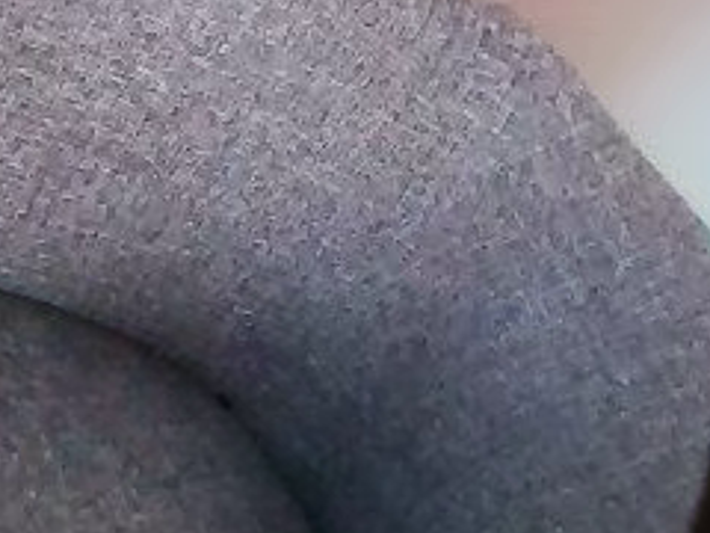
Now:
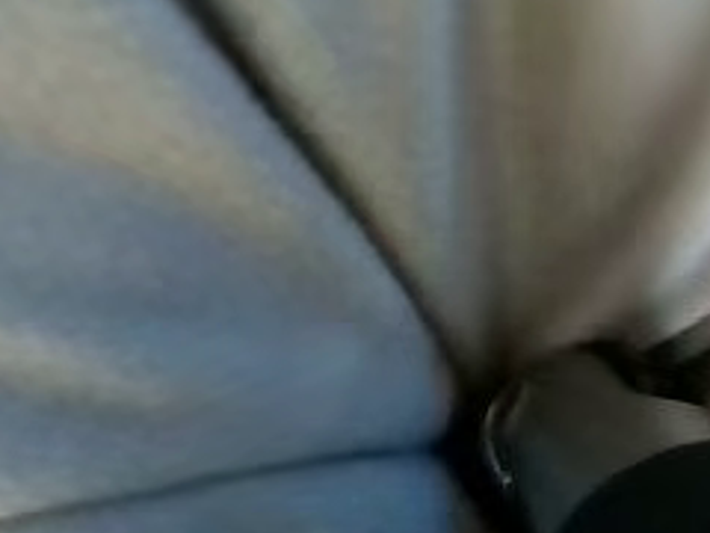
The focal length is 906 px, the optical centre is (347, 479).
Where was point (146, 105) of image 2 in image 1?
out of view
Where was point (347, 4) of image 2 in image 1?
out of view
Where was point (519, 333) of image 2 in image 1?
out of view
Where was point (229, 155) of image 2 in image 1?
out of view
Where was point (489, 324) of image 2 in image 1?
out of view
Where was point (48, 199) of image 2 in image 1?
out of view
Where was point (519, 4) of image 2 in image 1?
out of view
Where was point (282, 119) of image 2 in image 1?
out of view
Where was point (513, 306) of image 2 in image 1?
out of view
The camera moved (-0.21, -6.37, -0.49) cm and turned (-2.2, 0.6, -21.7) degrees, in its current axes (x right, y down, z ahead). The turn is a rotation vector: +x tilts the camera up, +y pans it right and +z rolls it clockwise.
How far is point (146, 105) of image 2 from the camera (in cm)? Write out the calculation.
In image 1: out of view, so can't triangulate
Depth: about 6.3 cm
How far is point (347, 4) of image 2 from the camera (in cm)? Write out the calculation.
In image 1: out of view, so can't triangulate
Depth: about 6.3 cm
